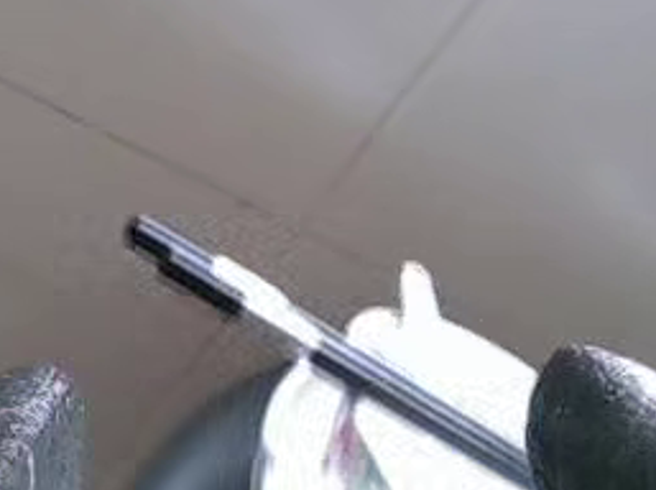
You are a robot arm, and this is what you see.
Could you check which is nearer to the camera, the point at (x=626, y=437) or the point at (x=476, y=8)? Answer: the point at (x=626, y=437)
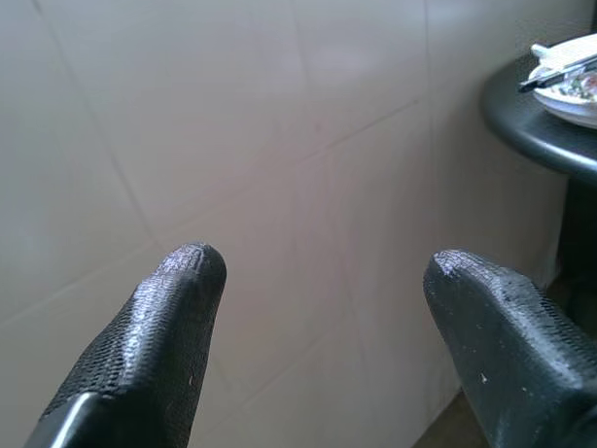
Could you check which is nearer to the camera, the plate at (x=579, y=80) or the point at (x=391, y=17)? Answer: the plate at (x=579, y=80)
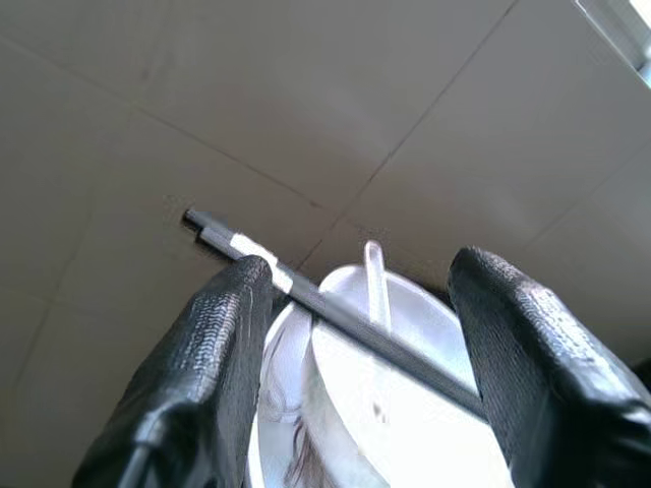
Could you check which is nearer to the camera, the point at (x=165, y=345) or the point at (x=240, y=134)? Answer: the point at (x=165, y=345)
